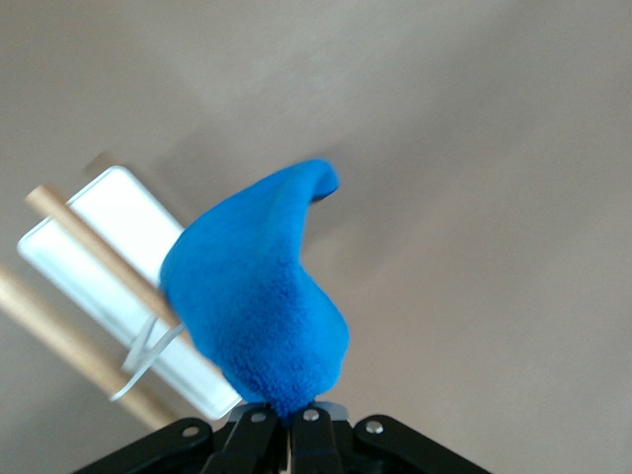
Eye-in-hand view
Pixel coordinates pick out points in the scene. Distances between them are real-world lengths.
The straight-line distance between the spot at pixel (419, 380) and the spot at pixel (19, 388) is 39.5 centimeters.
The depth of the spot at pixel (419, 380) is 43.9 centimeters.
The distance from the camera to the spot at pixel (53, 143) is 31.5 centimeters.
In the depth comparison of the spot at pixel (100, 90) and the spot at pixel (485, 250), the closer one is the spot at pixel (100, 90).
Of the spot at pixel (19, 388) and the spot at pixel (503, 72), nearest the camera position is the spot at pixel (19, 388).
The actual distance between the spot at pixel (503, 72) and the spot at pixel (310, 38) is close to 21.4 centimeters.
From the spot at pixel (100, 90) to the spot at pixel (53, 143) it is 5.9 centimeters.
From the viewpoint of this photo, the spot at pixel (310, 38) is 35.5 centimeters away.
